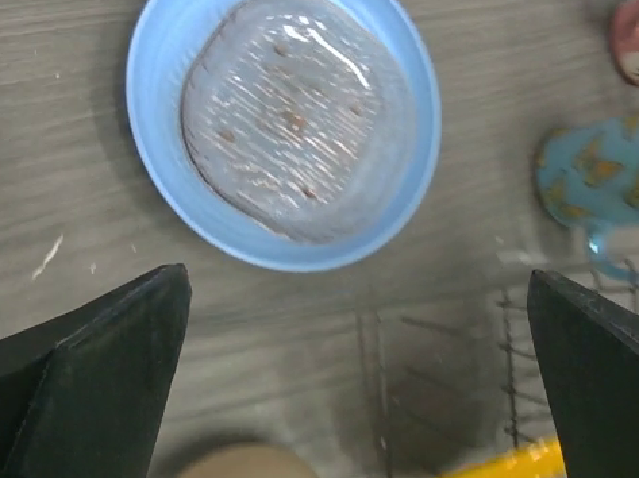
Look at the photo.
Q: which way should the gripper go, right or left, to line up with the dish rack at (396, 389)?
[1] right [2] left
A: [1]
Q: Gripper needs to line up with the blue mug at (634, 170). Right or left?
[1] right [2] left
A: [1]
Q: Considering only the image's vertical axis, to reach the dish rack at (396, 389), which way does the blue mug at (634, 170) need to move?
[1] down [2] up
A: [1]
